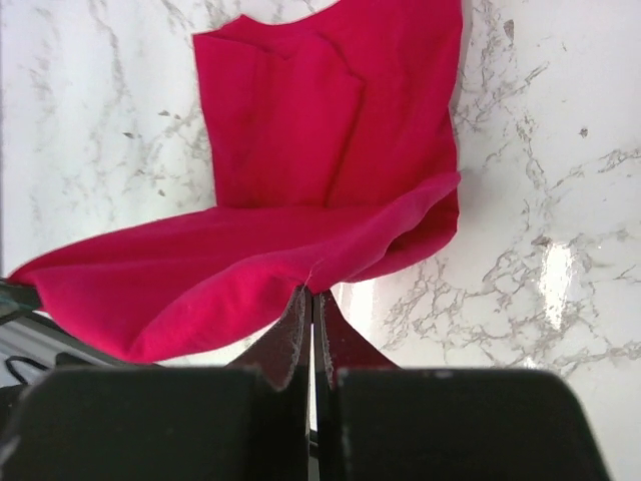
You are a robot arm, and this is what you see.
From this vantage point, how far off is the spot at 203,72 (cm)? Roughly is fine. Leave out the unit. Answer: 40
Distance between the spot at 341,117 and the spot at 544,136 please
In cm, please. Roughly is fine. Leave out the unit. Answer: 16
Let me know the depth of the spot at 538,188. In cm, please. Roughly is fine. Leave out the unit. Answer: 29
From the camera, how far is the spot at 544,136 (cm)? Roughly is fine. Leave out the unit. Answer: 29
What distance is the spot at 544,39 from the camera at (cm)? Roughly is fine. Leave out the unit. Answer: 28
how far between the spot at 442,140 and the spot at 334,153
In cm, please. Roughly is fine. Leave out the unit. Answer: 9
